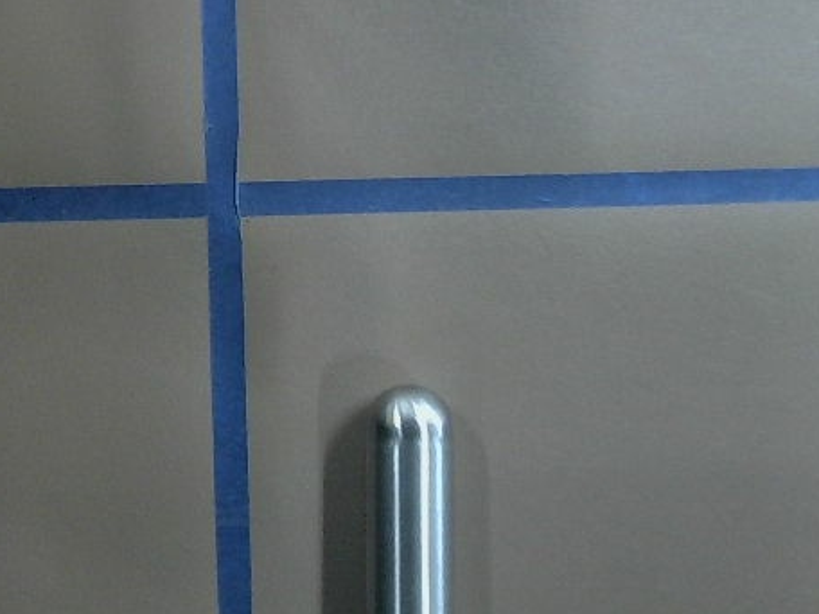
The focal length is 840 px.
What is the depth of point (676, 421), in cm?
24.2
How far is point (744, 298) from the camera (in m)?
0.243
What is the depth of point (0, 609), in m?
0.239
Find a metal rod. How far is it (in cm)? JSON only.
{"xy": [410, 429], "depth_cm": 23.7}
